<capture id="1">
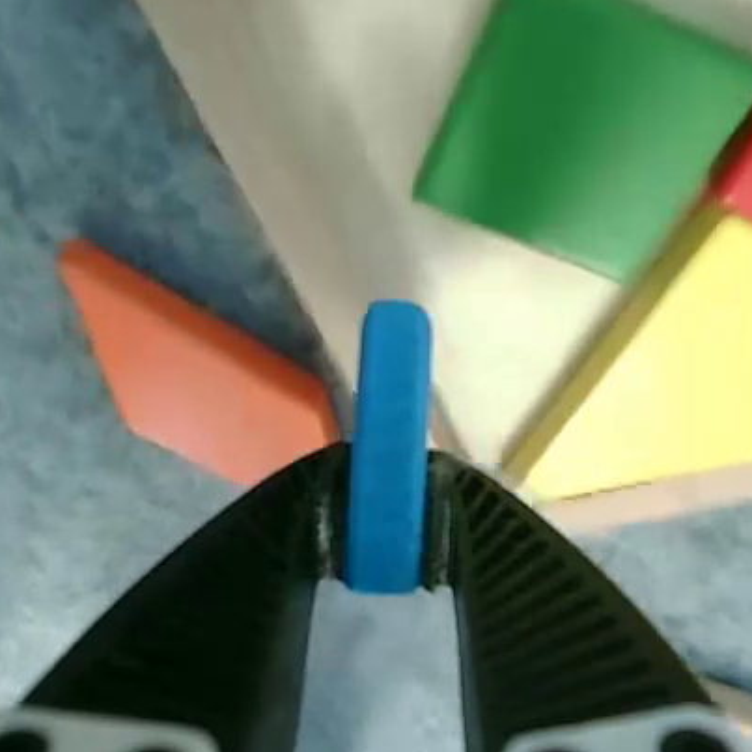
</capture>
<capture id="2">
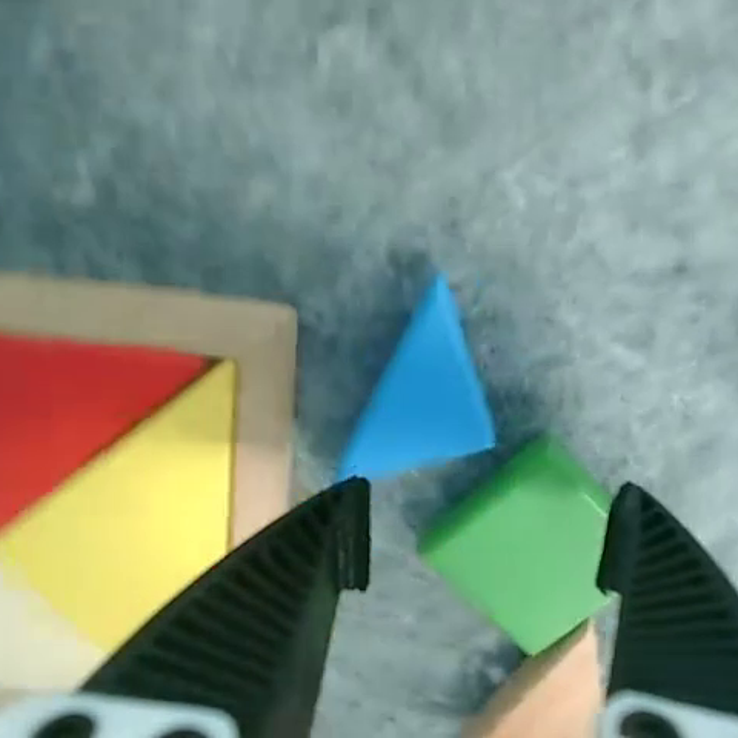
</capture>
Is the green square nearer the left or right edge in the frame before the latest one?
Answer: right
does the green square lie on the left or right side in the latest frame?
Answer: right
